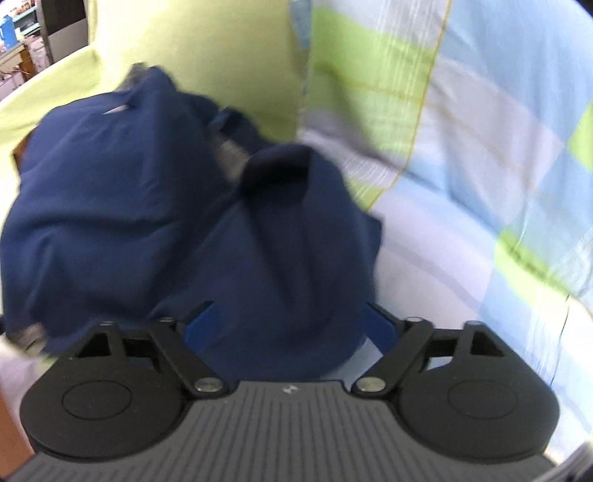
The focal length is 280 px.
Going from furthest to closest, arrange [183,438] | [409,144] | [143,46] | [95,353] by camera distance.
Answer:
1. [143,46]
2. [409,144]
3. [95,353]
4. [183,438]

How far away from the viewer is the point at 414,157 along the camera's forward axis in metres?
0.292

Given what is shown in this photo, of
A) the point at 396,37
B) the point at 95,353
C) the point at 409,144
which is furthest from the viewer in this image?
the point at 409,144

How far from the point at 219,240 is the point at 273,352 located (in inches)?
4.80

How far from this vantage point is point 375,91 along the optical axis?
248 mm

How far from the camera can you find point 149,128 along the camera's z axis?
0.277 metres

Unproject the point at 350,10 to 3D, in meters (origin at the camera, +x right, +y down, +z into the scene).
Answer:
(0.055, -0.219, 0.187)

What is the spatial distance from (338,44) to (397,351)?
0.276 metres

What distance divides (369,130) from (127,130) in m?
0.286

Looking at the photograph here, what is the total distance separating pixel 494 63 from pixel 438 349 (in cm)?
25.7

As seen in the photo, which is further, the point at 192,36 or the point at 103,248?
the point at 192,36

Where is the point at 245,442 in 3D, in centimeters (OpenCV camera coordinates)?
(-0.8, 3.6, 4.0)

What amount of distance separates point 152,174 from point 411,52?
11.57 inches

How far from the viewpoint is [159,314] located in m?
0.202

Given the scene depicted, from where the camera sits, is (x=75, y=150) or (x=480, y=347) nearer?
(x=480, y=347)

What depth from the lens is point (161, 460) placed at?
0.032m

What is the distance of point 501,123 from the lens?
0.206 metres

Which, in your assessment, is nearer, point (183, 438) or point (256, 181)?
point (183, 438)

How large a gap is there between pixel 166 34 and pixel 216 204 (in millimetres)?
365

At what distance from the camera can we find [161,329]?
83 millimetres

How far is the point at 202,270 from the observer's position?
0.234 metres

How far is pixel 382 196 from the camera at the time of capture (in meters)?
0.298

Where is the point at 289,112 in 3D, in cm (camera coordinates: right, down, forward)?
(-0.3, -17.1, 33.3)
